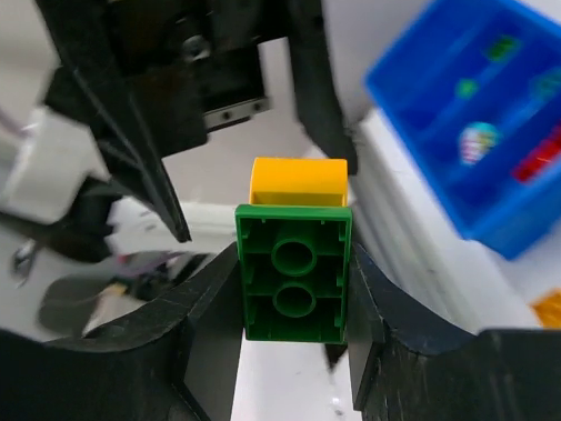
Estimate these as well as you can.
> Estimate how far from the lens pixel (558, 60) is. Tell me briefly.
46.2 centimeters, roughly.
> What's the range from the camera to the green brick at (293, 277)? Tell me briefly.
Close to 13.4 centimeters.
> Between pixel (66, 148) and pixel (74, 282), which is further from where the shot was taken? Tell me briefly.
Looks like pixel (74, 282).
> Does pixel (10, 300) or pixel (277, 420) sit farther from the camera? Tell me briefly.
Pixel (10, 300) is deeper.
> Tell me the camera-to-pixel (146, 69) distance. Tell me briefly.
It's 23.4 centimeters away.
